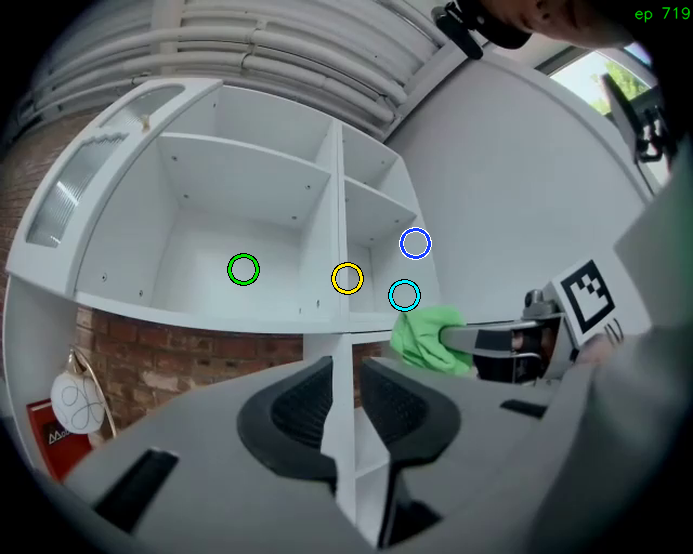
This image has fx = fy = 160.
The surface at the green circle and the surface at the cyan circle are 469 mm apart.
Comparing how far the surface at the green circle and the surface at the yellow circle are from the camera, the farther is the surface at the green circle.
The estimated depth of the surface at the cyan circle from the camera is 479 mm.
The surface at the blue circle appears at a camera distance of 462 mm.
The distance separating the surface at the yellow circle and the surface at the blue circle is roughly 302 mm.
